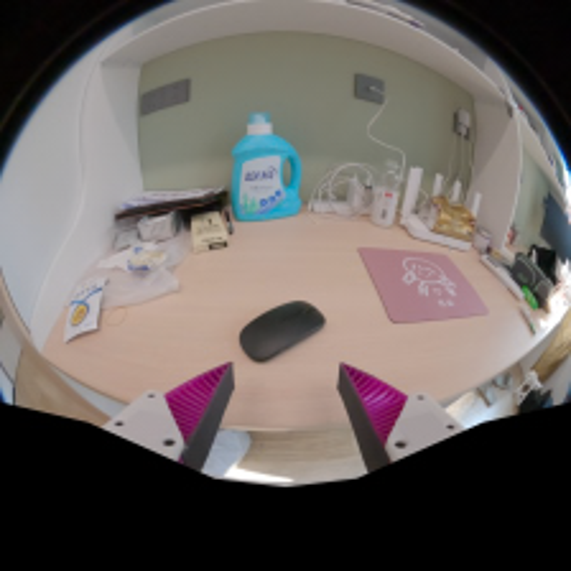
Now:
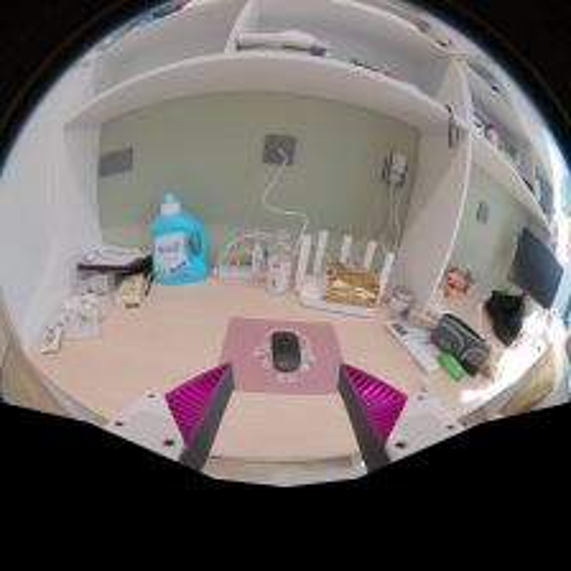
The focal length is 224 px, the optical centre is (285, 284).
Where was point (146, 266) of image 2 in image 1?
[216, 206]
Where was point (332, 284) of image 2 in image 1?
[439, 216]
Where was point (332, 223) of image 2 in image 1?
[421, 161]
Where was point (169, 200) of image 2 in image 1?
[259, 120]
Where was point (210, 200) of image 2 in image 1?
[298, 128]
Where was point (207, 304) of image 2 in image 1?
[320, 237]
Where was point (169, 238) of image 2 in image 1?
[261, 162]
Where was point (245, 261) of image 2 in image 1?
[339, 196]
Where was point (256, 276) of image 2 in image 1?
[358, 210]
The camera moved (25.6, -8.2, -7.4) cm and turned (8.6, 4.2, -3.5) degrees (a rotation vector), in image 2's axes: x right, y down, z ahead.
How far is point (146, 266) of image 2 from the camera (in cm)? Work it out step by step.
Match in image 1: (216, 206)
Lens distortion: too large to triangulate
Depth ≈ 66.2 cm
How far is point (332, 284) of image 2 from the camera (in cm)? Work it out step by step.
Match in image 1: (439, 216)
Lens distortion: too large to triangulate
Depth ≈ 58.9 cm
